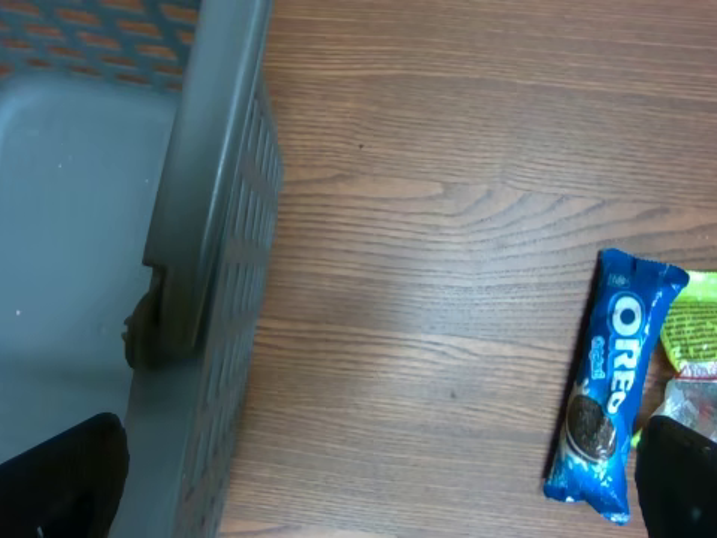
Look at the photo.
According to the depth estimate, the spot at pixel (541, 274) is 38.8 cm from the camera.
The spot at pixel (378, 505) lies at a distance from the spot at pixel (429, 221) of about 23.0 cm.
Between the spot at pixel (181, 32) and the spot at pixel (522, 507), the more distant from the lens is the spot at pixel (522, 507).
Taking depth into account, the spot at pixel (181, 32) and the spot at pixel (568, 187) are 30.3 cm apart.
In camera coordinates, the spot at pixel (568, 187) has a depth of 39.0 cm.
